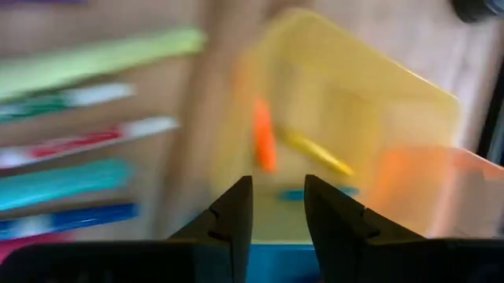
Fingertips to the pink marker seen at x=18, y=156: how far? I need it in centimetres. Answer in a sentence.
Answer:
Measured at the fingertips, my distance to the pink marker seen at x=18, y=156 is 13.6 centimeters.
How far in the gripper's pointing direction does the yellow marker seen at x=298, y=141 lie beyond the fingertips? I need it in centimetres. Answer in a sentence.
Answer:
The forward distance from the fingertips along the approach axis to the yellow marker seen at x=298, y=141 is 10.7 centimeters.
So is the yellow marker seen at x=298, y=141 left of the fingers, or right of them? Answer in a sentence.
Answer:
Relative to my fingers, the yellow marker seen at x=298, y=141 is on my right.
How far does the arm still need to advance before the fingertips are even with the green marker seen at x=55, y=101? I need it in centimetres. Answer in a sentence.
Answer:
In the gripper's forward direction, the gap from the tips to the green marker seen at x=55, y=101 measures 4.1 centimeters.
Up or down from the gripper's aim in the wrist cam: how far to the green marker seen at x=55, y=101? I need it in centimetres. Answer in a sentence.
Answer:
The up/down offset of the green marker seen at x=55, y=101 from the tool axis, in the end effector's frame, is 2.8 centimeters up.
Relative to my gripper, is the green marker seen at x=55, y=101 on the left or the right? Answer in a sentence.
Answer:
In this image, the green marker seen at x=55, y=101 sits on the gripper's left.
